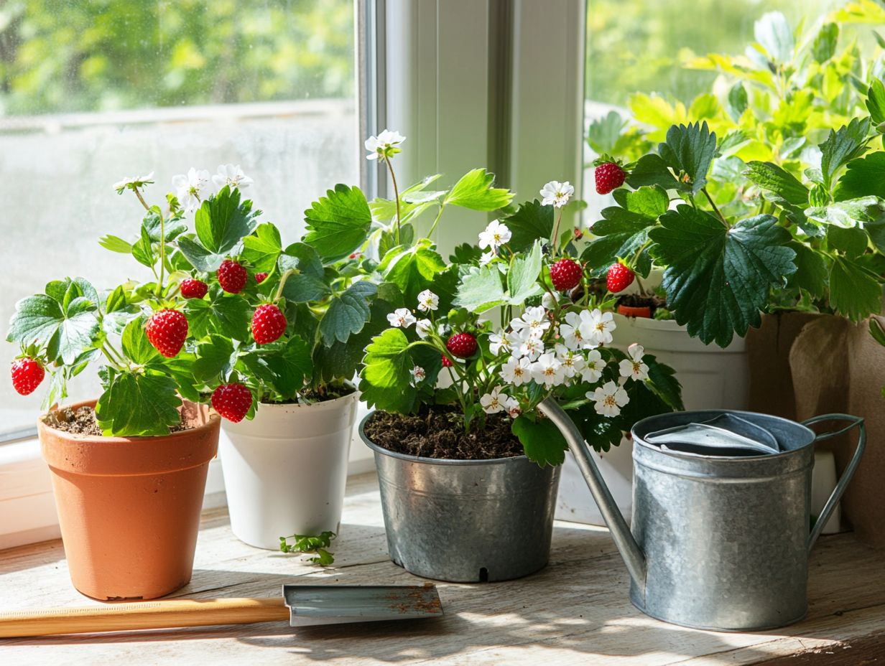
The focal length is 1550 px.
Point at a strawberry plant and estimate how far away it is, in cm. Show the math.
Pixel: (529, 333)
Edge pixels: (373, 205), (636, 420)
Size in pixels = sqrt((636 - 373)**2 + (420 - 205)**2) = 340 px
Physical size ~ 25.5 cm
Distance from the camera = focal length * physical size / size in pixels = 1550 * 25.5 / 340 = 116.2 cm
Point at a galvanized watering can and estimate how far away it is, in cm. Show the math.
Pixel: (717, 514)
Edge pixels: (539, 407), (807, 554)
Size in pixels = sqrt((807 - 539)**2 + (554 - 407)**2) = 306 px
Physical size ~ 21.5 cm
Distance from the camera = focal length * physical size / size in pixels = 1550 * 21.5 / 306 = 108.9 cm
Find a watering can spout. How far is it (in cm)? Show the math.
Pixel: (600, 494)
Edge pixels: (550, 398), (644, 594)
Size in pixels = sqrt((644 - 550)**2 + (594 - 398)**2) = 217 px
Physical size ~ 15.6 cm
Distance from the camera = focal length * physical size / size in pixels = 1550 * 15.6 / 217 = 111.4 cm
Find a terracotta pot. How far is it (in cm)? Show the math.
Pixel: (131, 505)
Edge pixels: (106, 598), (186, 404)
Size in pixels = sqrt((186 - 106)**2 + (598 - 404)**2) = 210 px
Physical size ~ 15.3 cm
Distance from the camera = focal length * physical size / size in pixels = 1550 * 15.3 / 210 = 112.9 cm
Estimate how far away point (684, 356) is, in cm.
126.4
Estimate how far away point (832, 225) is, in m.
1.149
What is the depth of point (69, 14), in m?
1.223
